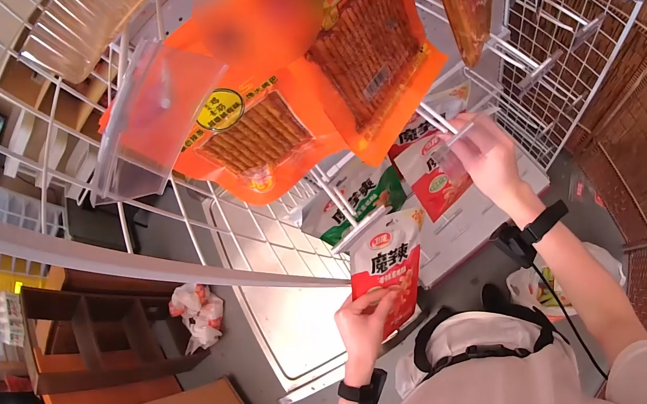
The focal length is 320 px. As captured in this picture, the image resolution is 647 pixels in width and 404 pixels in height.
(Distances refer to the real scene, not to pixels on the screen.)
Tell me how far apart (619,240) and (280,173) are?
4.981ft

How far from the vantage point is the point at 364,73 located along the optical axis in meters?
0.29

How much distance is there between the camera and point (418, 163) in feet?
1.37

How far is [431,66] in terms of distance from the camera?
360 mm

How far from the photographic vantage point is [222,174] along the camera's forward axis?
30.7cm

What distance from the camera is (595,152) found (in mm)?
971

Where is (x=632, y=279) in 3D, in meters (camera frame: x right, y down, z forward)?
(1.281, 0.341, 0.870)

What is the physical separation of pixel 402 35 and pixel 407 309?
0.47 metres

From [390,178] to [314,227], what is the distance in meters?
0.15

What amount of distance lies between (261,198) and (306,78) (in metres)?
0.15

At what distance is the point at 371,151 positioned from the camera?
0.36 m

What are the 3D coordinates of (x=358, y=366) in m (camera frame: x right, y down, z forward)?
(0.041, 0.247, 0.442)

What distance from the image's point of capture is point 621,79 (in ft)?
1.99

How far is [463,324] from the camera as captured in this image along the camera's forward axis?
0.49 m

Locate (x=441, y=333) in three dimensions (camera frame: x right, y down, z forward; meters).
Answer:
(0.192, 0.228, 0.493)

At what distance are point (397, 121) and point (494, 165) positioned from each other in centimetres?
12.9

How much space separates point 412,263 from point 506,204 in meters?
0.21

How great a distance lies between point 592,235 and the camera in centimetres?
110.5
